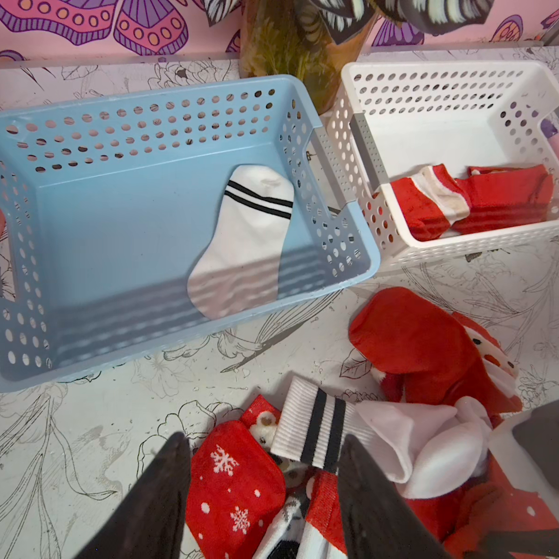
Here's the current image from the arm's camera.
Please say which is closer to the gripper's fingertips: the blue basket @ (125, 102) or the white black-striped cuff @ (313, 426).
The white black-striped cuff
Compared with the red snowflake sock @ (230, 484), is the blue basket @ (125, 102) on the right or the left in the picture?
Left
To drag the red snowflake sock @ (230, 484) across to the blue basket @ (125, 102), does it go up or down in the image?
Up
